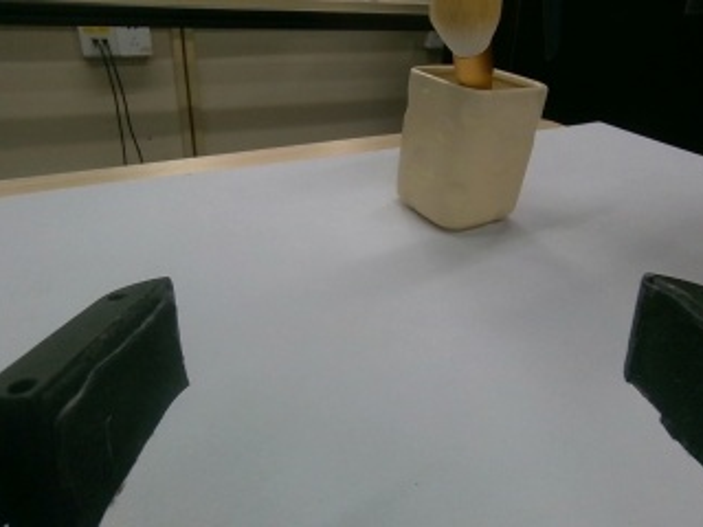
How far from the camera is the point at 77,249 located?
0.31m

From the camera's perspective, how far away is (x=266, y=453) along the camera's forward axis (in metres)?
0.19

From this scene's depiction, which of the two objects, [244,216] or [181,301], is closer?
[181,301]

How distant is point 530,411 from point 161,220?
278 mm

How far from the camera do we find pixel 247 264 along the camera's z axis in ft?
1.02

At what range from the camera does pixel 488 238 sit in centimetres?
36.6

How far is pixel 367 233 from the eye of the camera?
0.36 metres

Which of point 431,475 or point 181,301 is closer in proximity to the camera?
point 431,475

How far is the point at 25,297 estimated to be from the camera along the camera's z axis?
10.45 inches

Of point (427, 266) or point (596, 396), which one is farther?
point (427, 266)

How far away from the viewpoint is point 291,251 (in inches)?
12.90

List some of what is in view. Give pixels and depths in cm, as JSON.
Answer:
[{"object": "cream square cup", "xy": [466, 148], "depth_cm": 33.1}]

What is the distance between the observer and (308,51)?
5.147 ft

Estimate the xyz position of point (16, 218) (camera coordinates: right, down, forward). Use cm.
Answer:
(-23.8, -3.2, 33.7)

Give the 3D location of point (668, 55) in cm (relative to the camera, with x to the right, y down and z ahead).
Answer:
(62.8, -41.1, 92.9)

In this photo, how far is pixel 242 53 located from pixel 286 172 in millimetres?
1192

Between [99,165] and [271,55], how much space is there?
0.62m

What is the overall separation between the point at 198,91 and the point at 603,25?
109.9 centimetres
